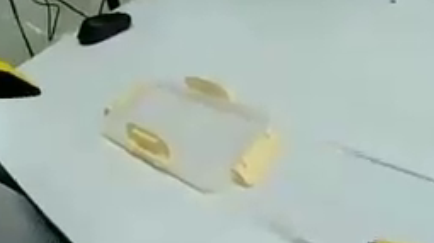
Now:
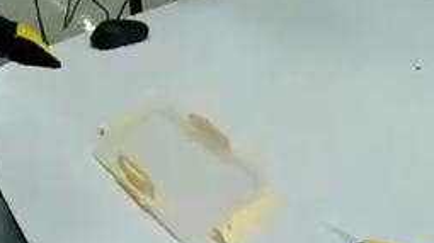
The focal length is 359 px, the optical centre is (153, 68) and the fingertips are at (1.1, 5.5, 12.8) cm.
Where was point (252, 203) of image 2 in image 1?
[260, 141]
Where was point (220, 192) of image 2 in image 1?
[228, 139]
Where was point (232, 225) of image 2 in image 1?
[247, 164]
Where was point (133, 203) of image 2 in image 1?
[148, 166]
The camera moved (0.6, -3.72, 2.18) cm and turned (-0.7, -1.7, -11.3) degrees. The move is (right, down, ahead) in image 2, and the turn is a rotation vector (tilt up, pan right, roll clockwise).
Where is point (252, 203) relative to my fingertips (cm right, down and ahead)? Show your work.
Match in image 1: (260, 141)
Lens distortion: too large to triangulate
Depth ~ 30.2 cm
Right of the camera ~ 9.0 cm
Down from the camera ~ 12.3 cm
Offset = (right, down, depth) - fingertips = (9.0, 12.3, 30.2) - (1.1, 5.5, 12.8) = (7.9, 6.8, 17.4) cm
Between the fingers? no
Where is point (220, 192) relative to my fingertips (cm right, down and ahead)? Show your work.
Match in image 1: (228, 139)
Lens distortion: too large to triangulate
Depth ~ 32.4 cm
Right of the camera ~ 6.4 cm
Down from the camera ~ 11.9 cm
Offset = (right, down, depth) - fingertips = (6.4, 11.9, 32.4) - (1.1, 5.5, 12.8) = (5.3, 6.4, 19.6) cm
Between the fingers? no
